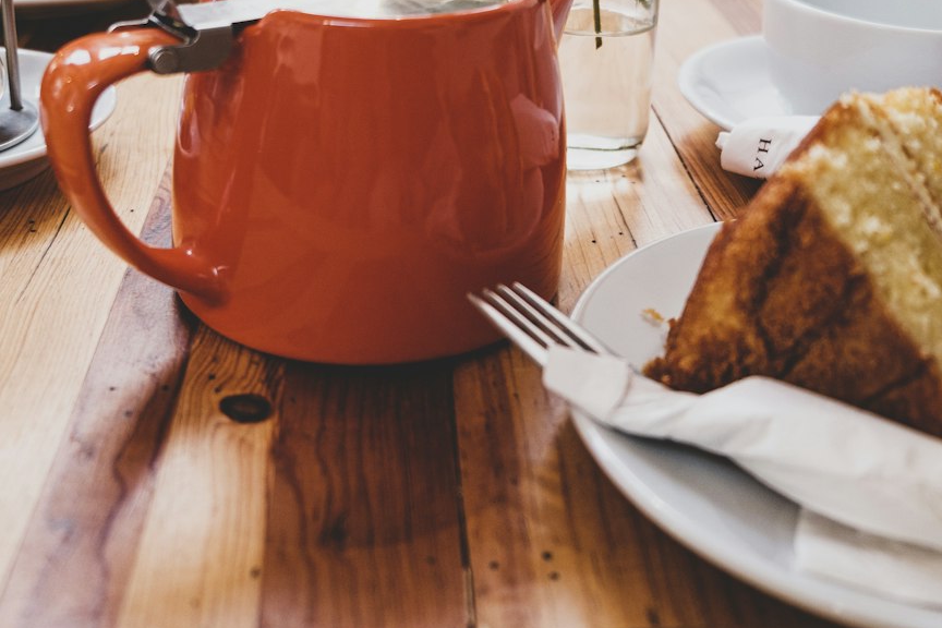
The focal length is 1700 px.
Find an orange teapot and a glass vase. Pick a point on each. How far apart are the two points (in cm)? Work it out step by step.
Orange teapot: pixel (342, 139), depth ~ 50.5 cm
Glass vase: pixel (603, 5), depth ~ 70.4 cm
Difference across the image ~ 9.7 cm
Depth difference = 70.4 - 50.5 = 19.9 cm
Straight-line distance = sqrt(difference across the image**2 + depth difference**2) = sqrt(9.7**2 + 19.9**2) = 22.1 cm
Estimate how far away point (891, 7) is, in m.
0.801
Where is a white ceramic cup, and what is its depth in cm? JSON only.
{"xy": [891, 33], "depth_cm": 69.5}
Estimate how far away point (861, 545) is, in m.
0.439
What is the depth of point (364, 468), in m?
0.491
